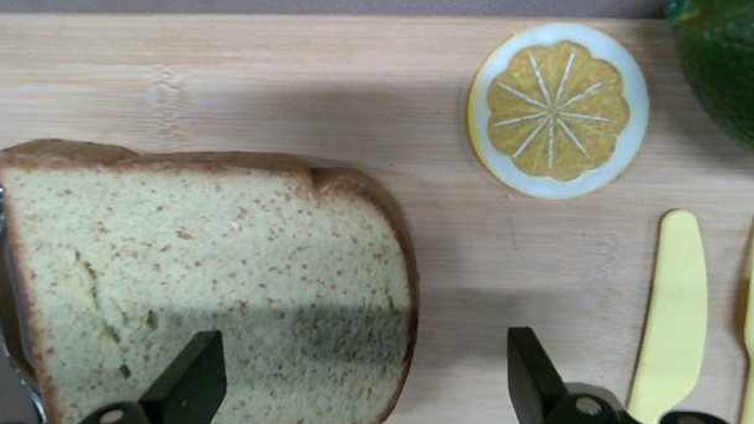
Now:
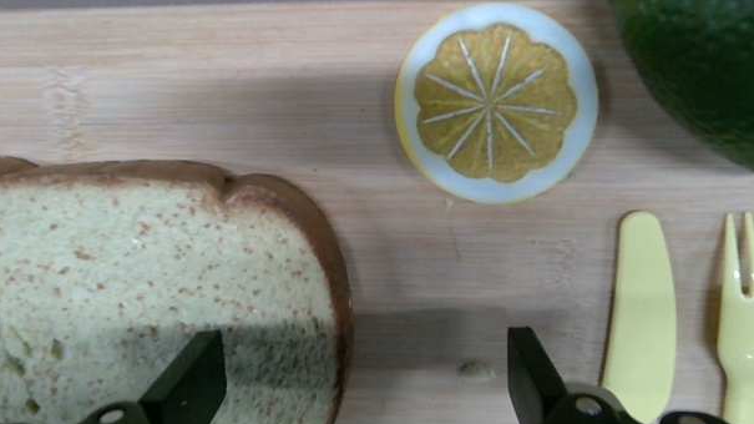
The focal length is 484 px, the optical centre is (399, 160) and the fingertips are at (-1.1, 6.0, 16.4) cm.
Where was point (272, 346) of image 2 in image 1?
[350, 321]
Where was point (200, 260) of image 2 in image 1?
[291, 242]
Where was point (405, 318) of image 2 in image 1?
[464, 301]
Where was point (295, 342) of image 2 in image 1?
[371, 318]
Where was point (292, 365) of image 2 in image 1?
[367, 339]
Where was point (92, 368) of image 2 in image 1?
[183, 338]
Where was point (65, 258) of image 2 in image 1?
[167, 237]
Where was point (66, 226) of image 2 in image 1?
[171, 208]
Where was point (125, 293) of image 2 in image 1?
[219, 270]
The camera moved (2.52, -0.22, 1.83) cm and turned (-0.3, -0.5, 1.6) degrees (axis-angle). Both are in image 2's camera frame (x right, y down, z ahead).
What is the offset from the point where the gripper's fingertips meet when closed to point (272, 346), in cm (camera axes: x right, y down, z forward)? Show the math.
Same point in image 1: (350, 321)
Lens distortion: small
Without the rotation = (350, 321) rotated by (0.3, 0.5, -1.6) degrees = (359, 319)
Disparity in x = 359 - 272 = 87 px
Pixels from centre = 359 - 399 = -40 px
Depth = (focal length * move right - pixels from centre * move ahead) / disparity = (484 * 2.52 - (-40) * 1.83) / 87 = (1219.68 - (-73.2)) / 87 = 1292.88 / 87 = 14.9 cm
Right of the camera = (x - centre x) * depth / focal length = (272 - 399) * 14.9 / 484 = -3.9 cm
Down from the camera = (y - centre y) * depth / focal length = (346 - 160) * 14.9 / 484 = 5.7 cm
Offset = (right, down, depth) - fingertips = (-3.9, 5.7, 14.9) - (-1.1, 6.0, 16.4) = (-2.8, -0.3, -1.5) cm
Between the fingers? maybe
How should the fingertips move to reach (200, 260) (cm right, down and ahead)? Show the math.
Same point in image 1: (291, 242)
Lens distortion: small
Without the rotation = (291, 242) rotated by (0.3, 0.5, -1.6) degrees = (298, 242)
Disparity in x = 298 - 200 = 98 px
Pixels from centre = 298 - 399 = -101 px
Depth = (focal length * move right - pixels from centre * move ahead) / disparity = (484 * 2.52 - (-101) * 1.83) / 98 = (1219.68 - (-184.83)) / 98 = 1404.51 / 98 = 14.3 cm
Right of the camera = (x - centre x) * depth / focal length = (200 - 399) * 14.3 / 484 = -5.9 cm
Down from the camera = (y - centre y) * depth / focal length = (260 - 160) * 14.3 / 484 = 3.0 cm
Offset = (right, down, depth) - fingertips = (-5.9, 3.0, 14.3) - (-1.1, 6.0, 16.4) = (-4.8, -3.0, -2.1) cm
Between the fingers? no
